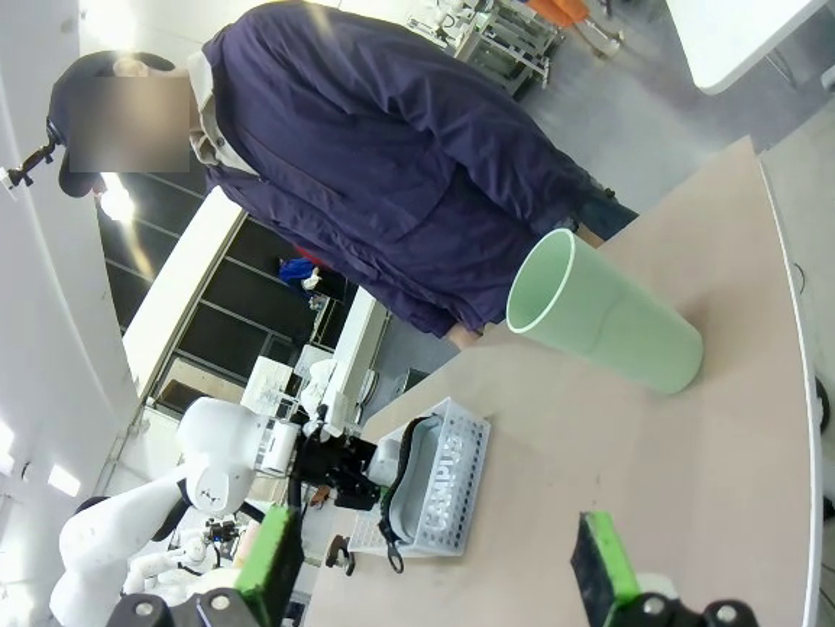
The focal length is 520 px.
Would someone who claims the cup lies left of the image centre be mistaken?
yes

Panning which way, left or right, would be a mistake if you want the cup centred in the shot?
left

